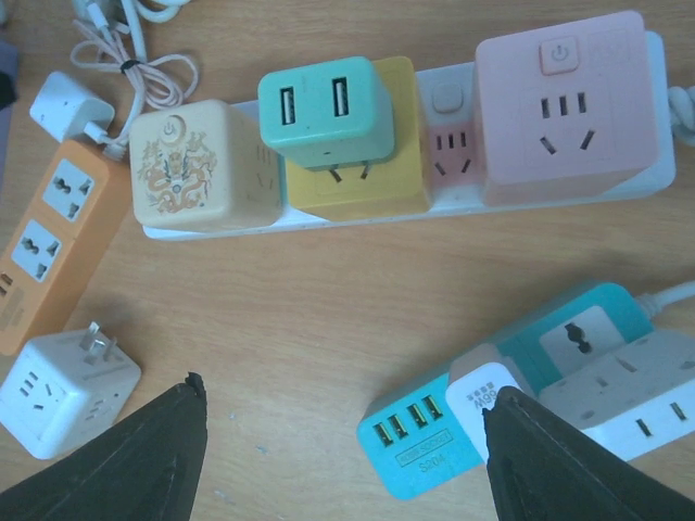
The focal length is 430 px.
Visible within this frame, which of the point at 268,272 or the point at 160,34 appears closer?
the point at 268,272

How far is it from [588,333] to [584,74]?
120 millimetres

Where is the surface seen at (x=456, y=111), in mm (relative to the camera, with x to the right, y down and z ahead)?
(60, -78, 226)

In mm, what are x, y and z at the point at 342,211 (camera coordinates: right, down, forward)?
(-1, -22, 201)

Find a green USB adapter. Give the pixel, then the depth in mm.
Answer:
(326, 109), 136 mm

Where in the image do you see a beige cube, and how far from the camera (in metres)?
(201, 163), 0.197 metres

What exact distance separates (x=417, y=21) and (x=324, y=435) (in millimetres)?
266

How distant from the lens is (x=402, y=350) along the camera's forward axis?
0.260 metres

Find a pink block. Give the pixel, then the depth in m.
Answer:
(565, 103), 0.158 m

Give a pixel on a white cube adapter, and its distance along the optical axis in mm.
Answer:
[65, 396], 253 mm

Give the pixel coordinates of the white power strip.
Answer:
(456,92)

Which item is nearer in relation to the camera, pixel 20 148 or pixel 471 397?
pixel 471 397

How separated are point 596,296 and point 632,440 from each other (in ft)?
0.245

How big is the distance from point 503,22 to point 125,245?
293mm

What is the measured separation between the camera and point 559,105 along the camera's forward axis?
0.520ft

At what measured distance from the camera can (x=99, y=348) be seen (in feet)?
0.957

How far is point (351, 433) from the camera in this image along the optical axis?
26.7 cm

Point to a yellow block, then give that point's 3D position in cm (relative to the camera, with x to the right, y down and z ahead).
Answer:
(353, 179), at (0.4, -3.2, 17.9)

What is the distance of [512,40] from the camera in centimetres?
16.4

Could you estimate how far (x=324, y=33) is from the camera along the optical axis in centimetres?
27.8

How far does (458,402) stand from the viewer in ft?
0.572

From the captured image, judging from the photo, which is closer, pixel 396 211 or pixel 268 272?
pixel 396 211

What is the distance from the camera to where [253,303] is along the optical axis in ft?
0.937
